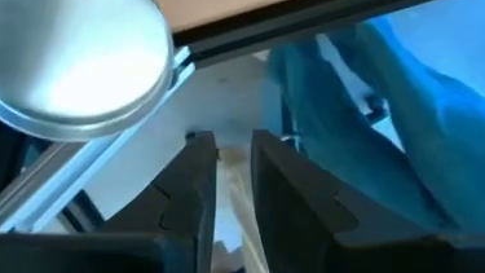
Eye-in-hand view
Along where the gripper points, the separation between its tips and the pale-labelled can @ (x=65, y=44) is 0.03 metres.
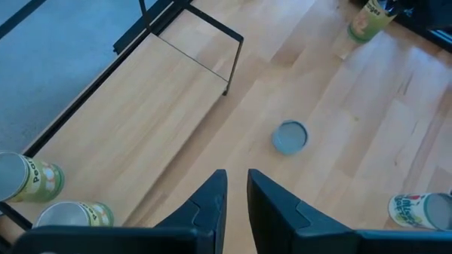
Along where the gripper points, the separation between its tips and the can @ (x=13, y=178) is 0.18 metres.
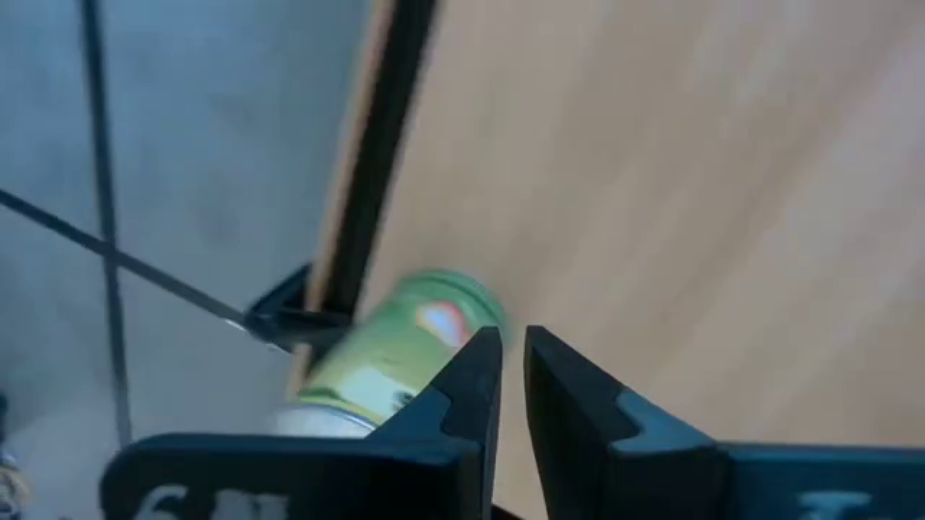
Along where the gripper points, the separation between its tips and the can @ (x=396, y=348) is 0.06 metres.
